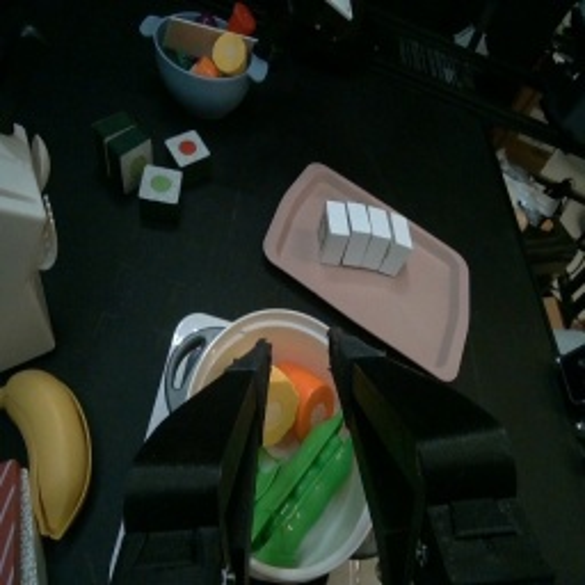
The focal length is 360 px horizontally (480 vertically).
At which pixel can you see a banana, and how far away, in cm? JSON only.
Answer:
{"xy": [51, 453], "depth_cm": 22.0}

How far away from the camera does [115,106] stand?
0.416m

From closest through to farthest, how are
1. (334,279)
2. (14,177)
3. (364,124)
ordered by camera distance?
(14,177)
(334,279)
(364,124)

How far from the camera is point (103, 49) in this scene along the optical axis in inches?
17.97

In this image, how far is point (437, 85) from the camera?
601 millimetres

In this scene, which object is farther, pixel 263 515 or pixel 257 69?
pixel 257 69

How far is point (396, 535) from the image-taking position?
0.068m

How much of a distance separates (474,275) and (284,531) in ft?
1.118

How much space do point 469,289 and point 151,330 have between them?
35.1 centimetres

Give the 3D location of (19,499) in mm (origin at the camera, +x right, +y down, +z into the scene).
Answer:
(-159, 89, 206)

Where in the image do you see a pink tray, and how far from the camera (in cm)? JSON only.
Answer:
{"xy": [435, 309], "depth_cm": 39.2}

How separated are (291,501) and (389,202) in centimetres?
32.5

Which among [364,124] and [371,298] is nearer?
[371,298]

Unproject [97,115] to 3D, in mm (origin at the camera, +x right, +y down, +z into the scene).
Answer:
(-223, -153, 403)

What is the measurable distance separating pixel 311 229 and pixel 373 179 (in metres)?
0.124

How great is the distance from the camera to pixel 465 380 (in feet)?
1.185

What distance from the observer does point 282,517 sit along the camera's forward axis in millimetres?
218

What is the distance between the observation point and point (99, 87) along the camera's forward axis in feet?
1.389

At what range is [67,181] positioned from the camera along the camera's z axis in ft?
1.159
